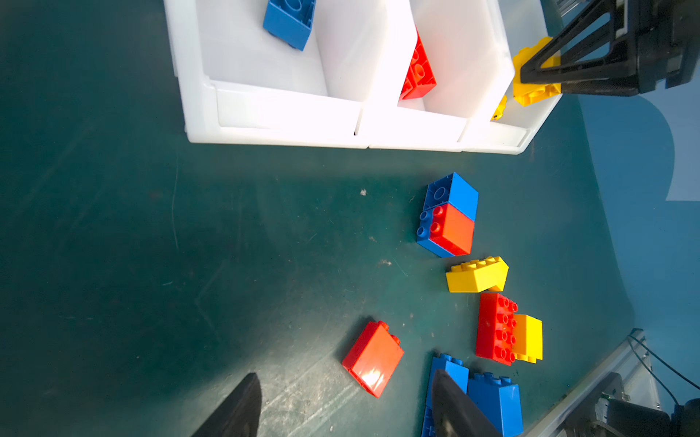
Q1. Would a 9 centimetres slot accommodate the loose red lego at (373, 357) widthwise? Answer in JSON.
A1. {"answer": true}

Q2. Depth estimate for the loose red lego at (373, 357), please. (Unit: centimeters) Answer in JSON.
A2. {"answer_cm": 18.0}

